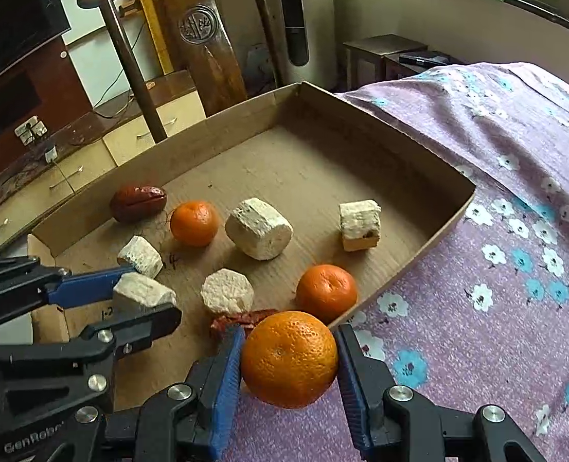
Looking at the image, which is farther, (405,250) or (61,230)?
(61,230)

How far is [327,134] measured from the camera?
0.29m

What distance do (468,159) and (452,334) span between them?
0.19m

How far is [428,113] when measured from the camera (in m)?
0.33

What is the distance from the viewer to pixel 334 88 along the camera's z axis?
6.348ft

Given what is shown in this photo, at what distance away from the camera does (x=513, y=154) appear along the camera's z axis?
0.862 ft

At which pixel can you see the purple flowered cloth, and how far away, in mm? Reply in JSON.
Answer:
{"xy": [522, 214], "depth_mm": 220}

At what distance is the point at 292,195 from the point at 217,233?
0.07 meters

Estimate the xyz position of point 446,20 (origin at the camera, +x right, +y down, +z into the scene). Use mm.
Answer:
(751, -1002, 1093)

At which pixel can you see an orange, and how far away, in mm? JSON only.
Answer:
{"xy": [289, 359], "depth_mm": 97}

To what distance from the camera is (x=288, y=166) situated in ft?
0.89

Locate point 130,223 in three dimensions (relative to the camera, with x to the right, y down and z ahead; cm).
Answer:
(-12.9, -0.8, 24.4)

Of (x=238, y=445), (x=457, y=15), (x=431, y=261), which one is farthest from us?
(x=457, y=15)

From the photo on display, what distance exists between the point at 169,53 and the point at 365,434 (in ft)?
6.65

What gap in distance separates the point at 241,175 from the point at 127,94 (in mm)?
1821

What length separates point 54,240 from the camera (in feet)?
0.76

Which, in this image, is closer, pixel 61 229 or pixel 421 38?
pixel 61 229

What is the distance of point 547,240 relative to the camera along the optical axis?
0.20m

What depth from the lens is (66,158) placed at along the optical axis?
132.2 cm
